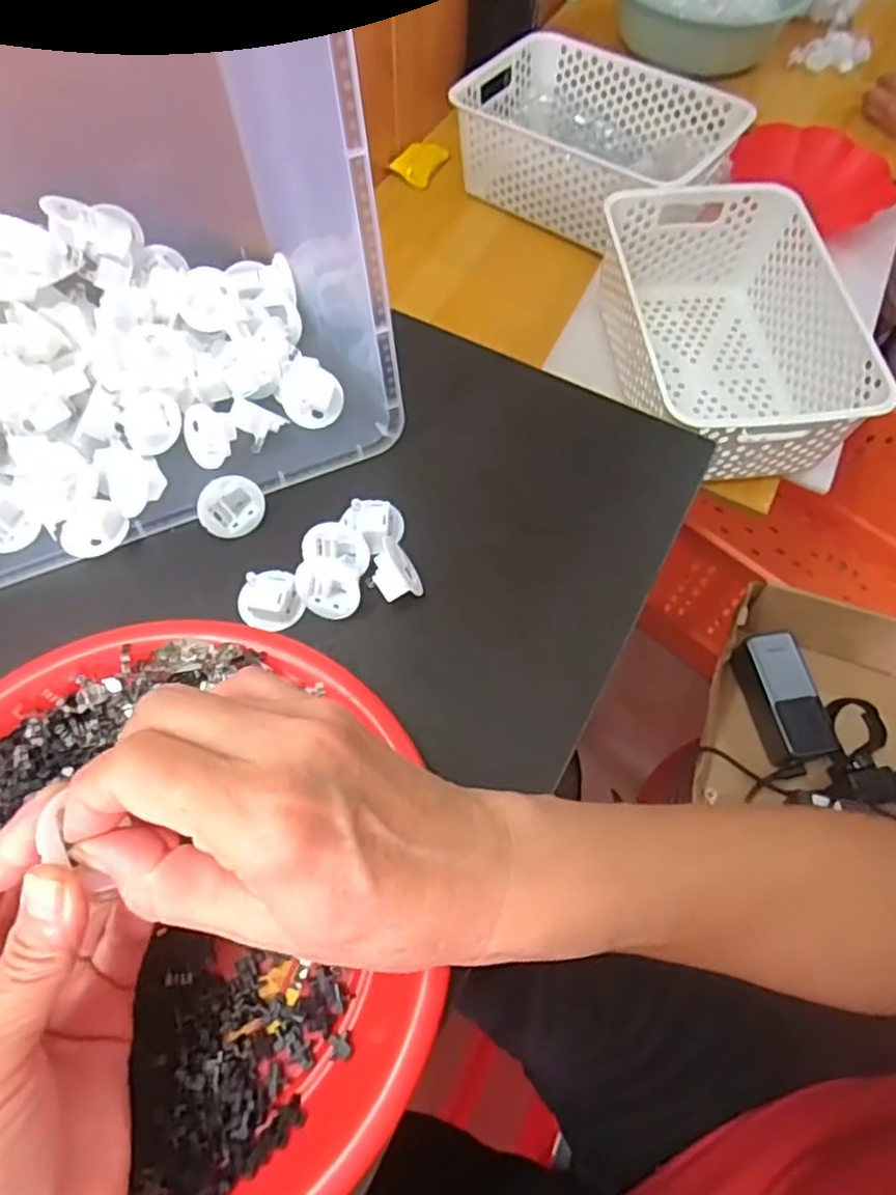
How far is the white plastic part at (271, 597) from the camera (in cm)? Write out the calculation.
Edges: (237, 606), (304, 606)
Actual size ~ 3.3 cm
Size in pixels = 304 - 237 = 67 px
Focal length ~ 690 px
Depth = focal length * actual size / size in pixels = 690 * 3.3 / 67 = 34.0 cm
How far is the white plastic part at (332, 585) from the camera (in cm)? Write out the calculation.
Edges: (295, 588), (360, 588)
Actual size ~ 3.2 cm
Size in pixels = 360 - 295 = 65 px
Depth = focal length * actual size / size in pixels = 690 * 3.2 / 65 = 34.0 cm
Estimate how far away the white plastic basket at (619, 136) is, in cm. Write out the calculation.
Edges: (458, 80), (710, 181)
Actual size ~ 33.6 cm
Size in pixels = sqrt((710 - 458)**2 + (181 - 80)**2) = 271 px
Depth = focal length * actual size / size in pixels = 690 * 33.6 / 271 = 85.5 cm
